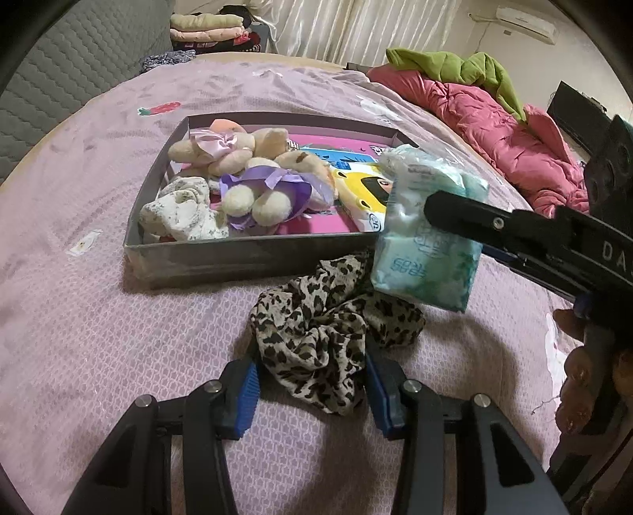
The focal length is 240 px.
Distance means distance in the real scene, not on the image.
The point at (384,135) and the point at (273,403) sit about 36.7 centimetres from each other.
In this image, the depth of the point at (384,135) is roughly 31.3 centimetres.
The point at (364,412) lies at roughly 10.7 centimetres from the camera.
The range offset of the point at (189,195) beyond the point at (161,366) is 3.4 centimetres.
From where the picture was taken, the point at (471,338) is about 14.6 centimetres away.
